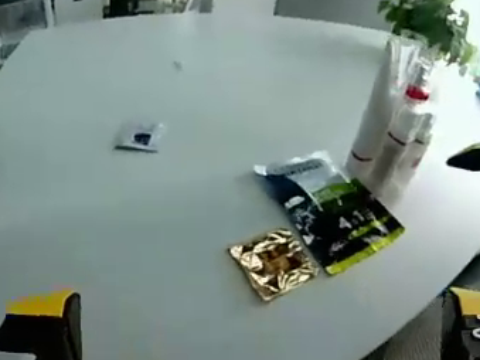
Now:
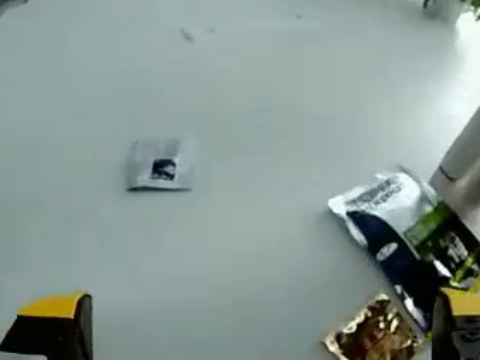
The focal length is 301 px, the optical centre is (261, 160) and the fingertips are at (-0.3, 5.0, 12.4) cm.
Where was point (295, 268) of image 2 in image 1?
[218, 202]
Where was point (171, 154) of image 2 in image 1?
[149, 130]
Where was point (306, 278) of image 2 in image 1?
[225, 209]
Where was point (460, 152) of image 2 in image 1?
[365, 135]
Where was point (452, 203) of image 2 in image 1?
[363, 180]
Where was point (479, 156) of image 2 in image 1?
[381, 138]
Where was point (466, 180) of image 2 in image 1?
[374, 160]
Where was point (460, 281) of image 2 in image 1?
[364, 235]
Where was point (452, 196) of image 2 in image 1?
[363, 174]
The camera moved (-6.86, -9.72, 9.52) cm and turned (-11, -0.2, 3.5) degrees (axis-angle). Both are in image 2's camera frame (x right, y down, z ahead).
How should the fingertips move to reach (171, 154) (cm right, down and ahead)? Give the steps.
In image 1: (149, 130)
Lens distortion: small
Corrected for the turn = (149, 130) rotated by (11, 0.2, -3.5) degrees = (143, 77)
Disparity in y = 77 − 154 = -77 px
Pixels from centre = 77 − 160 = -83 px
Depth = (focal length × move down − pixels from centre × move ahead) / disparity = (301 × (-9.72) − (-83) × 9.52) / (-77) = (-2925.72 − (-790.16)) / (-77) = -2135.56 / (-77) = 27.7 cm
Right of the camera ≈ -8.6 cm
Down from the camera ≈ -0.5 cm
Offset = (right, down, depth) − fingertips = (-8.6, -0.5, 27.7) − (-0.3, 5.0, 12.4) = (-8.3, -5.5, 15.3) cm
Between the fingers? no
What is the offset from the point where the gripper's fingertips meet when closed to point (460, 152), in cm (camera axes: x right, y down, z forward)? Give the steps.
In image 1: (365, 135)
Lens distortion: too large to triangulate
Estimated depth ≈ 23.7 cm
Right of the camera ≈ 18.7 cm
Down from the camera ≈ -0.7 cm
Offset = (right, down, depth) − fingertips = (18.7, -0.7, 23.7) − (-0.3, 5.0, 12.4) = (19.0, -5.7, 11.3) cm
Between the fingers? no
